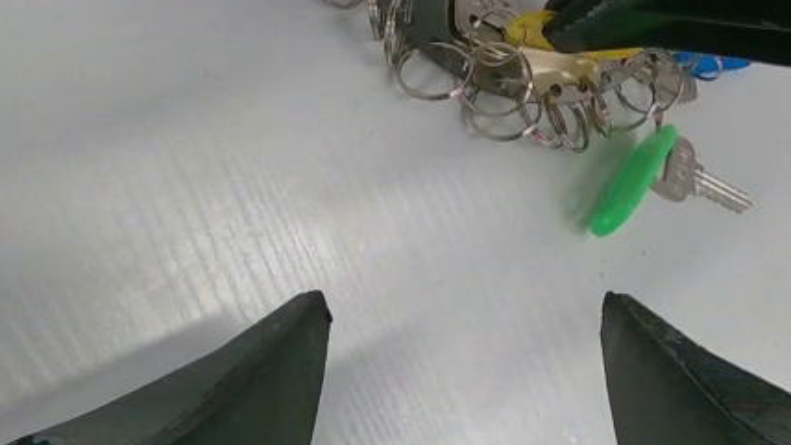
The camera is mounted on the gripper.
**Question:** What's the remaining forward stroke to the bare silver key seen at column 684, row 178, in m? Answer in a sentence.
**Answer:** Moving straight along its axis, the tool tip reaches the level of the bare silver key seen at column 684, row 178 after 0.101 m.

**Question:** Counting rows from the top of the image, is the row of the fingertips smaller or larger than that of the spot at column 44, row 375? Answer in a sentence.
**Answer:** The row number is smaller for the fingertips.

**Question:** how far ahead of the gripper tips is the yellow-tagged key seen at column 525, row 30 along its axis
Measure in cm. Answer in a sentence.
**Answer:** Moving straight along its axis, the tool tip reaches the level of the yellow-tagged key seen at column 525, row 30 after 10.4 cm.

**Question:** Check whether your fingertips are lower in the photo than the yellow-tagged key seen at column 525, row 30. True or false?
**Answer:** True.

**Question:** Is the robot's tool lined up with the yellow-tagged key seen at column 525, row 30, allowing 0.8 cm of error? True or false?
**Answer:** False.

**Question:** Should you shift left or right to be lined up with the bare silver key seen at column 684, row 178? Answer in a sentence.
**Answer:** With respect to the fingers, the bare silver key seen at column 684, row 178 is located on the right.

